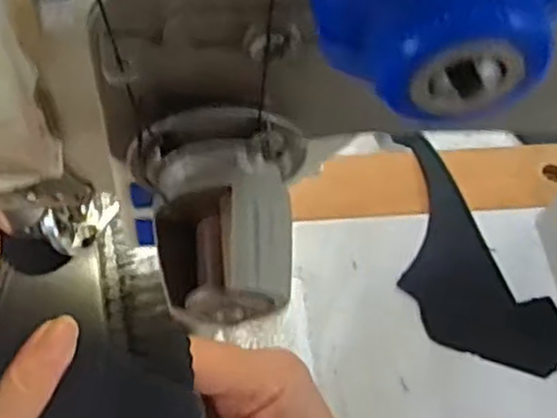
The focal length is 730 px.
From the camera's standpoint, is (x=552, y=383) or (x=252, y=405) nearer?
(x=252, y=405)

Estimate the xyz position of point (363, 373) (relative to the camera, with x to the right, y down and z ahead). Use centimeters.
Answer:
(4.6, 9.1, 42.8)

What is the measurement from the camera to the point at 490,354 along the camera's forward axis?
44.3cm

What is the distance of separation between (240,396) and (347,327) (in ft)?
0.618

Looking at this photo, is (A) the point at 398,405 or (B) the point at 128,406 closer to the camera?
(B) the point at 128,406

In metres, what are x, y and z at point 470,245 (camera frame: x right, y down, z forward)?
(0.118, 0.022, 0.472)

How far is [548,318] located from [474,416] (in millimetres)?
76

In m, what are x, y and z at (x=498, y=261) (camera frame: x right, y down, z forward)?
(0.134, 0.031, 0.470)

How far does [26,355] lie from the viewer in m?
0.215

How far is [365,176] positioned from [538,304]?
0.419 ft

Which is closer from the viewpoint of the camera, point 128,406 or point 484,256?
point 128,406

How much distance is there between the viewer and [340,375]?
426 millimetres

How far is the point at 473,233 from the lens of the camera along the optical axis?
0.476 m

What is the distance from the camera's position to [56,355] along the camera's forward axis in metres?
0.221

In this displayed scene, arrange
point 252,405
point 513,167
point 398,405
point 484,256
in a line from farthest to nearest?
point 513,167 → point 484,256 → point 398,405 → point 252,405

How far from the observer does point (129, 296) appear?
0.240m

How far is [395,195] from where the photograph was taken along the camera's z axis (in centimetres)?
48.4

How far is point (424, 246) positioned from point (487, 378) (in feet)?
0.271

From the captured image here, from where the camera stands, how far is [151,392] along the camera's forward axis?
23.2 cm

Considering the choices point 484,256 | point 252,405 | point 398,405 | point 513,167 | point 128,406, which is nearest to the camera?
point 128,406

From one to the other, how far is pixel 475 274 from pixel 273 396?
240 mm

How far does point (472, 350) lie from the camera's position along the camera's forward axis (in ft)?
1.454

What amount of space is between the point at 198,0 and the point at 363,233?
323 millimetres
